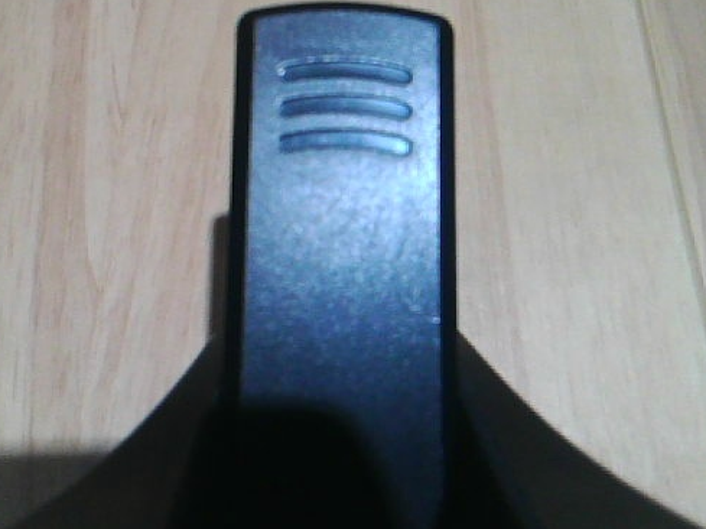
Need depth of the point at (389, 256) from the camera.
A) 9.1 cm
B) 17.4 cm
A
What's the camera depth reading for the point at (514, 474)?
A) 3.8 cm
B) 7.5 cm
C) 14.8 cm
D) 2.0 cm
B
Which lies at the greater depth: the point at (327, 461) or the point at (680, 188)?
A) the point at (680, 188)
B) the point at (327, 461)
A
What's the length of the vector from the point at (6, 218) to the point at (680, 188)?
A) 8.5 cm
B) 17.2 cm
B
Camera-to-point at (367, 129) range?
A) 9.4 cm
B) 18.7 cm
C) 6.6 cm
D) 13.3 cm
A
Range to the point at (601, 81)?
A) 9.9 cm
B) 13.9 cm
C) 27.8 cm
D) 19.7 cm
D
